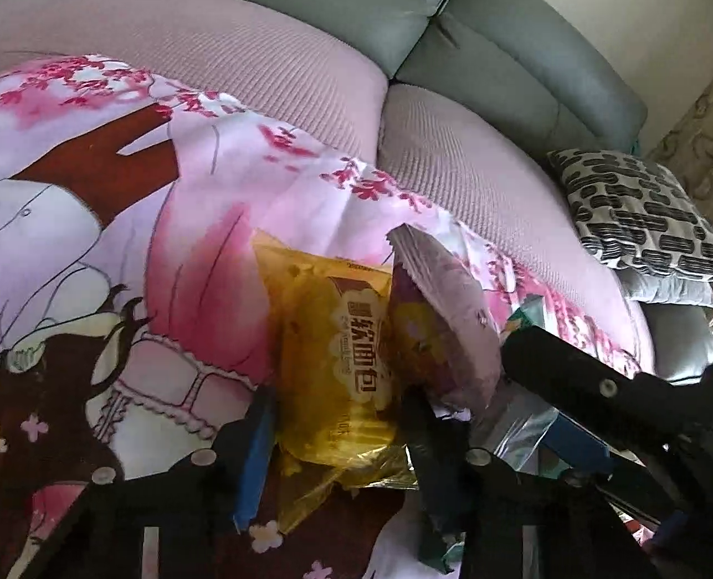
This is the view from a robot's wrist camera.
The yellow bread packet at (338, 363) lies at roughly 109 mm from the camera.
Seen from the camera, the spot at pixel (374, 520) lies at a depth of 118 mm.
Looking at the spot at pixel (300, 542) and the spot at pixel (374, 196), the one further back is the spot at pixel (374, 196).
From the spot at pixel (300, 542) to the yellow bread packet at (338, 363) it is 71 mm.
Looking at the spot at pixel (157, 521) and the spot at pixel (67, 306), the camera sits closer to the spot at pixel (157, 521).
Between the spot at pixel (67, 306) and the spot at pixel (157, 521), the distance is 93 mm.
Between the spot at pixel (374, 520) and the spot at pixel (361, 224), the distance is 167 mm.
